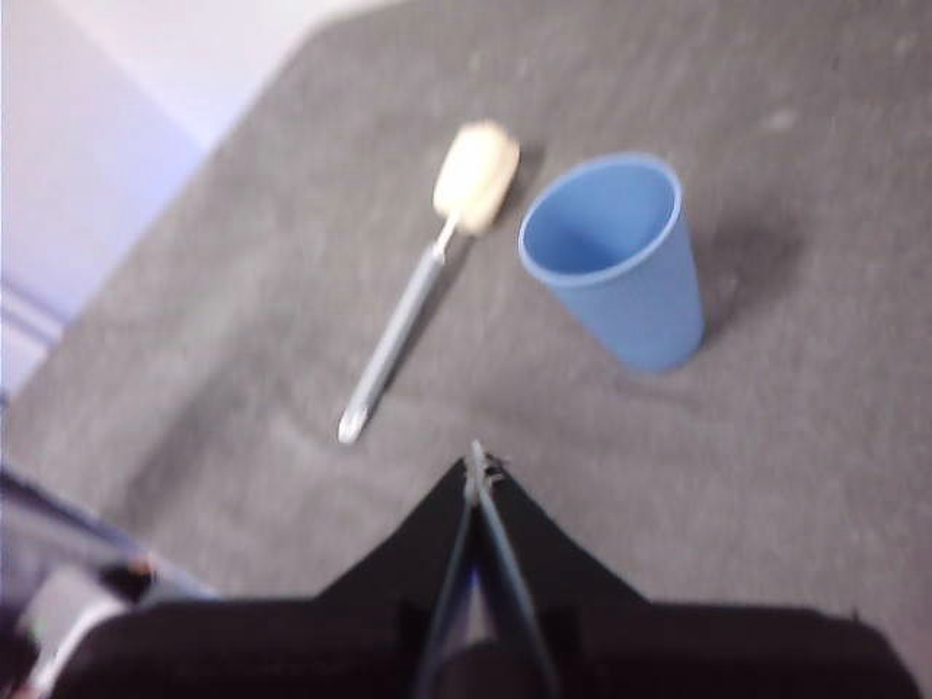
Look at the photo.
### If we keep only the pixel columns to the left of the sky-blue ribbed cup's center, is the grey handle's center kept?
Yes.

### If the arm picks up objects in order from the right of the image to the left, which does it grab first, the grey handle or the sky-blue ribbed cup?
The sky-blue ribbed cup.

